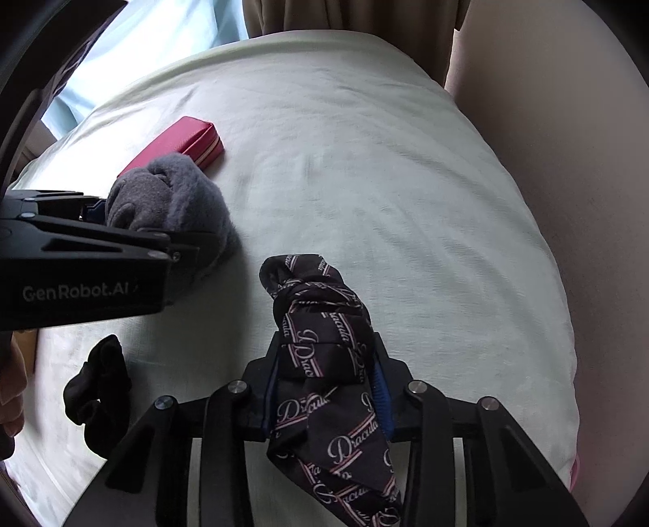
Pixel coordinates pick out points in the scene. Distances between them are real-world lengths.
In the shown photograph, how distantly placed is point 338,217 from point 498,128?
0.43 metres

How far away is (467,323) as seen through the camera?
119 mm

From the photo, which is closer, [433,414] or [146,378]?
[433,414]

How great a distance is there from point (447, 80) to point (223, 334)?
2.280ft

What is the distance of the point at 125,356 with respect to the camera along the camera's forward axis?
0.11 metres

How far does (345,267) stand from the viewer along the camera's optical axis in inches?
5.32

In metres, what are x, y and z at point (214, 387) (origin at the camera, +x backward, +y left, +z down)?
(-0.108, 0.057, 0.057)

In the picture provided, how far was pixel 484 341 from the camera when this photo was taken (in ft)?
0.37

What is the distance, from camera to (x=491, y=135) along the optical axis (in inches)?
13.83

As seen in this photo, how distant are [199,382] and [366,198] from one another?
0.15 meters

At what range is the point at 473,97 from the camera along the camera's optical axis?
363mm

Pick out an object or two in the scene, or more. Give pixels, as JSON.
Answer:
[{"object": "beige wall", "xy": [568, 162]}, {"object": "black scrunchie", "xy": [102, 385]}]

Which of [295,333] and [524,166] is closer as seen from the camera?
[295,333]

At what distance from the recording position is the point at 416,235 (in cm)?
14.3

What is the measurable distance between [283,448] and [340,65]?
0.41m

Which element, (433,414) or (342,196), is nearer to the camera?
(433,414)

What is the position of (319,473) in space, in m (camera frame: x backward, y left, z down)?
(-0.055, 0.002, 0.057)

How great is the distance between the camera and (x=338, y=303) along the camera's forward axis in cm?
10.1
